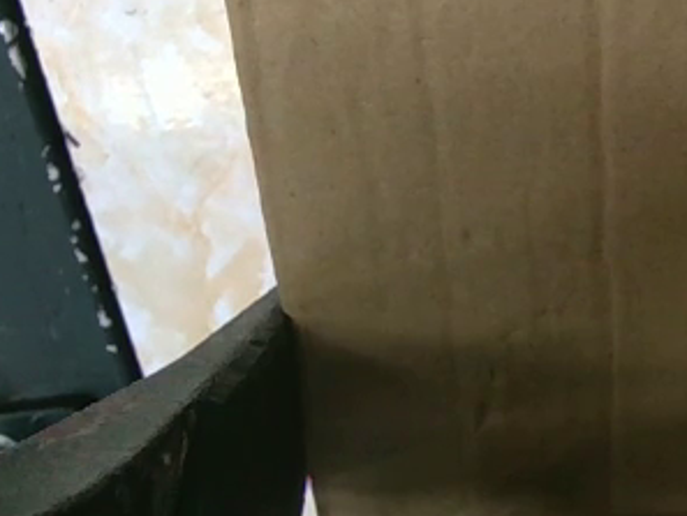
I'd like the distance from the camera to point (456, 350).
Roughly 12.5 cm.
how far away is point (225, 237) from the camera in this shot
The depth is 34.0 cm.
How far do you reckon point (394, 445) is from point (456, 350)?
Best guess: 1.8 cm.
